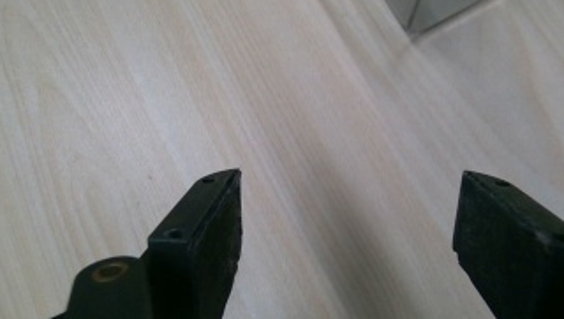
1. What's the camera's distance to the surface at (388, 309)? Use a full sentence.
The scene depth at the surface at (388, 309) is 14.5 centimetres.
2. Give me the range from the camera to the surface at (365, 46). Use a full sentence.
The surface at (365, 46) appears at a camera distance of 16.0 centimetres.
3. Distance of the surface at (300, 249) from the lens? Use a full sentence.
Relative to the camera, the surface at (300, 249) sits at a depth of 15.2 centimetres.
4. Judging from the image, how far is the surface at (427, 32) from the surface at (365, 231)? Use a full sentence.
The distance separating the surface at (427, 32) and the surface at (365, 231) is roughly 8.7 centimetres.
